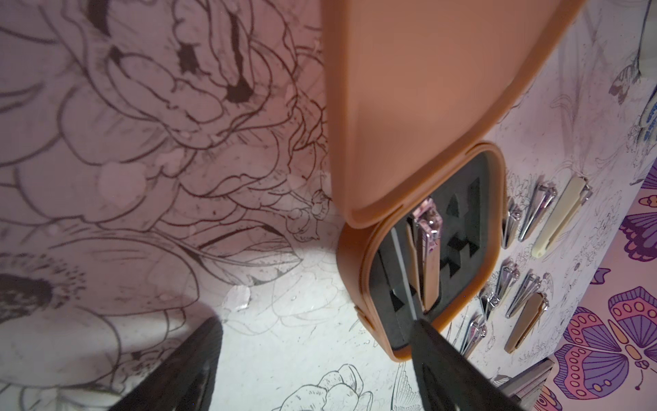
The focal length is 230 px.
the large cream-handled clipper at 578,193 lateral offset from jaws	right 271 mm
the large cream-handled clipper at 578,193 camera range	239 mm
